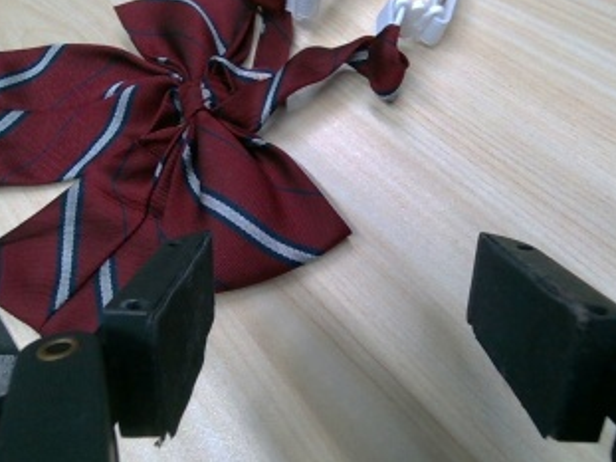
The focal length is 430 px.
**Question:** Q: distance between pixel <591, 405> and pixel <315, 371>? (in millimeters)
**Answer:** I get 70 millimeters.

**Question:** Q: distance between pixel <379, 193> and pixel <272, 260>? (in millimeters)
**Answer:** I get 41 millimeters.

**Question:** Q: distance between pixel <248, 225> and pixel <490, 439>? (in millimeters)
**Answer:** I get 86 millimeters.

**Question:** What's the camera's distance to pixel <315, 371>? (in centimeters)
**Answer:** The depth is 12 centimeters.

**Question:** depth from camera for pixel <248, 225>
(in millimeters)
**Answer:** Close to 126 millimeters.

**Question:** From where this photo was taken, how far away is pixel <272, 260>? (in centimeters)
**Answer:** Close to 13 centimeters.

